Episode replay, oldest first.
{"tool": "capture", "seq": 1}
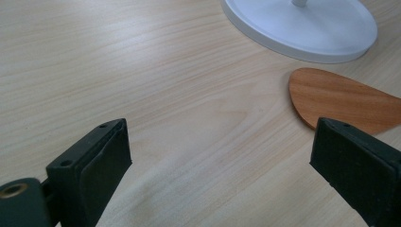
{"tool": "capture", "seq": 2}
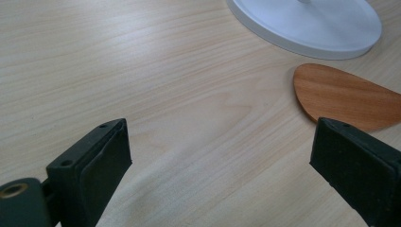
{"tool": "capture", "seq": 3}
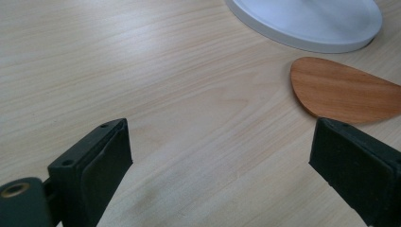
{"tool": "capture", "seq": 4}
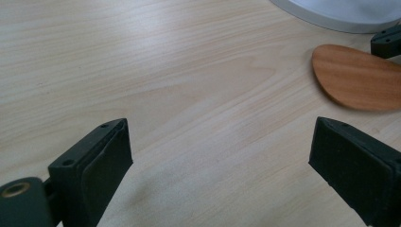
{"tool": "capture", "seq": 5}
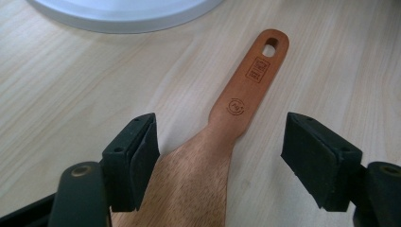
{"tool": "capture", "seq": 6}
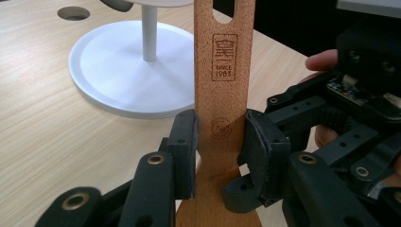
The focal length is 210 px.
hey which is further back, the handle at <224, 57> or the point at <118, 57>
The point at <118, 57> is further away.

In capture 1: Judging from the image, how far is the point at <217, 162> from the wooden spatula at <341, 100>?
13.5 cm

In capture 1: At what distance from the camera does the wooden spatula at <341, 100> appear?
19.0 cm or so.

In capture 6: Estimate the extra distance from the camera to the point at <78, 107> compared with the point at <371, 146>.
11.6 cm, approximately.

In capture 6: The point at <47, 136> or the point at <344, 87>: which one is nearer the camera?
The point at <344, 87> is closer to the camera.

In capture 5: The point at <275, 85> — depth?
Roughly 14.8 cm from the viewpoint.

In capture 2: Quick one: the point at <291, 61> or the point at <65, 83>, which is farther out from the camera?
The more distant is the point at <291, 61>.

